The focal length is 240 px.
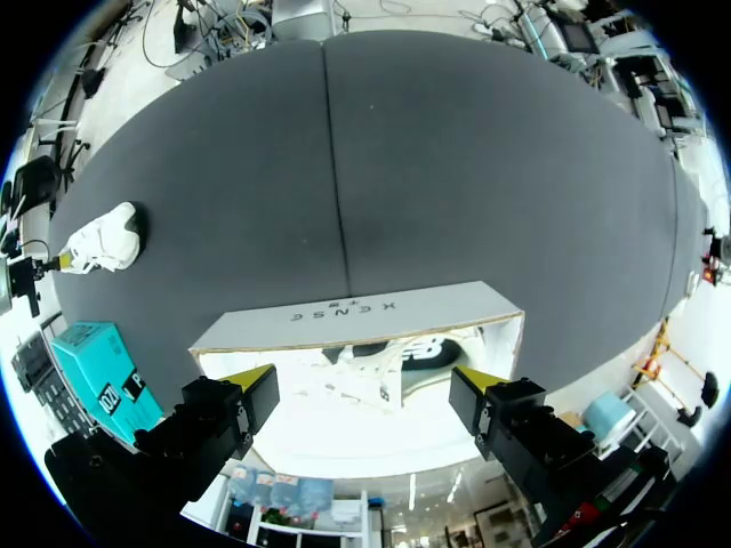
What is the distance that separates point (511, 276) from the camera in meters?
0.30

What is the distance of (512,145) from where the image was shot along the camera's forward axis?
24.7 cm

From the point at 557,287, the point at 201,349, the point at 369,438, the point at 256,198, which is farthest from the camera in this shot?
the point at 369,438

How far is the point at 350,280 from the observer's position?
301mm

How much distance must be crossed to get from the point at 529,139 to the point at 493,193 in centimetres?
11.3

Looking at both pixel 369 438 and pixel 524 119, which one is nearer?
pixel 524 119

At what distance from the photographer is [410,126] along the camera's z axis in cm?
24.4

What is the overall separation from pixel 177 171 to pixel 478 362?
18.36 inches

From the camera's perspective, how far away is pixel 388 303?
0.28 meters

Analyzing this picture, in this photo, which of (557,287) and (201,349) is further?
(557,287)

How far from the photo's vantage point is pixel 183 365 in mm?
349

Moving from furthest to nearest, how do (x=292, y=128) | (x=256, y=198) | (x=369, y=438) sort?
(x=369, y=438), (x=256, y=198), (x=292, y=128)

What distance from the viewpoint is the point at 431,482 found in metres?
0.57

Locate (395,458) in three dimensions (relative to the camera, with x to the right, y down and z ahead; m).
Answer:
(0.051, 0.312, 0.336)

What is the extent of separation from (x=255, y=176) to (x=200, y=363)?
0.784ft

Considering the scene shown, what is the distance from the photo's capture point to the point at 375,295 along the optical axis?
30.7 centimetres

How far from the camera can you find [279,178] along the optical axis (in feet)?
0.86

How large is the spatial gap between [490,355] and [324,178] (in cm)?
29.9

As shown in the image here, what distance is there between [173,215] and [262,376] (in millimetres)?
331

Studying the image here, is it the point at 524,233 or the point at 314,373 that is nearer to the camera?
the point at 314,373

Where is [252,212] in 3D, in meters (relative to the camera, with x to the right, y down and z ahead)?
(-0.143, -0.085, 0.272)

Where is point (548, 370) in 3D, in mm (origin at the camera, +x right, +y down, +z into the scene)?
(378, 187, 368)

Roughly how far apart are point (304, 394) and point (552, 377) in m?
0.50
